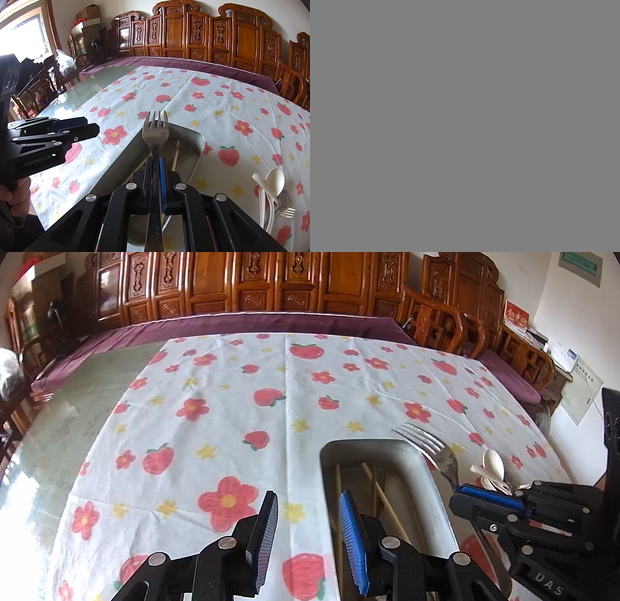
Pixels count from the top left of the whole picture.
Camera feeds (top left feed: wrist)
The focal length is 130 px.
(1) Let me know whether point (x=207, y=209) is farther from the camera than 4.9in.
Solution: No
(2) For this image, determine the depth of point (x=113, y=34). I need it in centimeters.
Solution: 142.5cm
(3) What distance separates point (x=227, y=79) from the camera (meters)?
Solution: 0.484m
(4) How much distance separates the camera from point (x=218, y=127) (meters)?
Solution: 0.295m
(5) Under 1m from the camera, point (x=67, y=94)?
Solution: Yes
